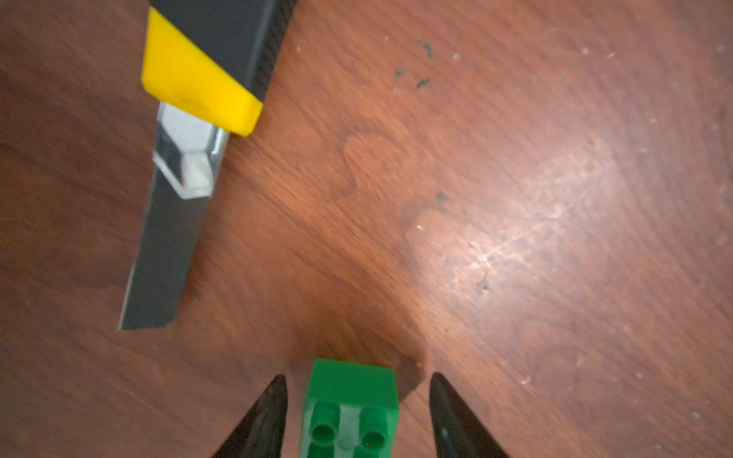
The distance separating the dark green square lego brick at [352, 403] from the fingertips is 0.010 m.
